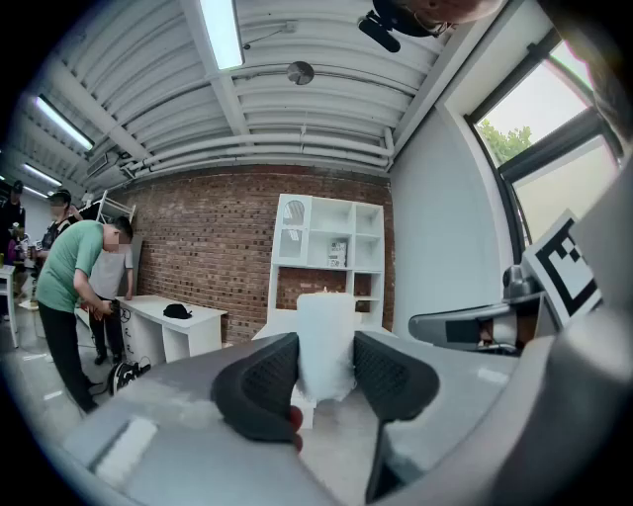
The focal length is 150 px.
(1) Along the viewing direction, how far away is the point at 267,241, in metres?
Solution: 1.573
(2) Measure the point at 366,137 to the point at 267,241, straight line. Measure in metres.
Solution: 1.796
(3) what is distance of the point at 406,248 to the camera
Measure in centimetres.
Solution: 147.7
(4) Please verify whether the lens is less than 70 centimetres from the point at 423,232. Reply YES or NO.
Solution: NO
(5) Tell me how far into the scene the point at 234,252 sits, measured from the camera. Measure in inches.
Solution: 60.1
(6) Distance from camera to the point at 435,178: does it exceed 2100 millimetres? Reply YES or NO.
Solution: NO
